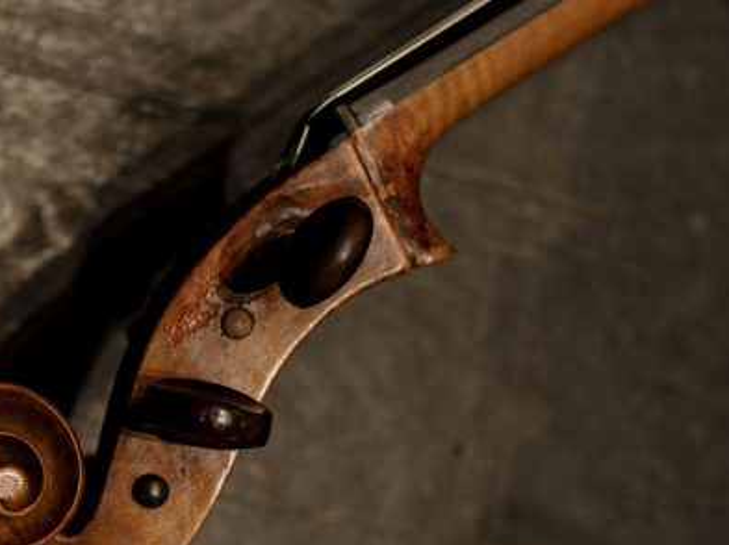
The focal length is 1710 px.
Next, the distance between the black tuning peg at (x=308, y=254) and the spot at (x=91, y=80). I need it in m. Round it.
About 0.09 m
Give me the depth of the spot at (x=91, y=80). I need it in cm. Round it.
About 35 cm
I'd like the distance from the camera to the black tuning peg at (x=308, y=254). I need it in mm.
About 275 mm
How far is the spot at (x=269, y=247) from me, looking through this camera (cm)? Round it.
About 29 cm
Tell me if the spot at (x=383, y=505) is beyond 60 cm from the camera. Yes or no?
No
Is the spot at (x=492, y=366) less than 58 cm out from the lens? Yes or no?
Yes
